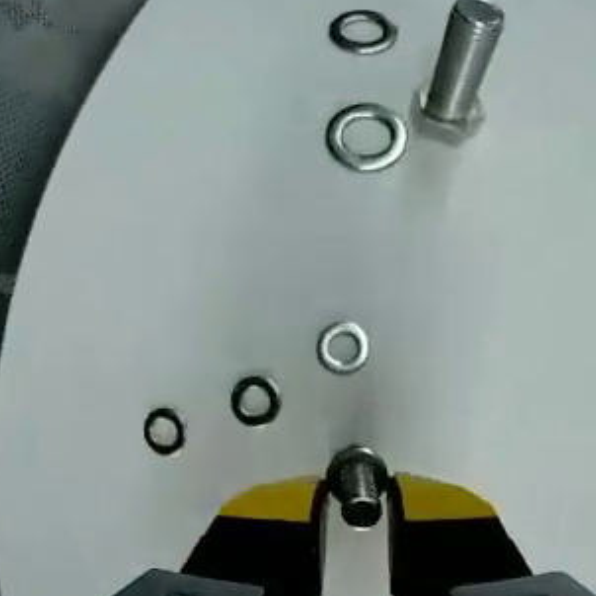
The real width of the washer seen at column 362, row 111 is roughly 36 mm.
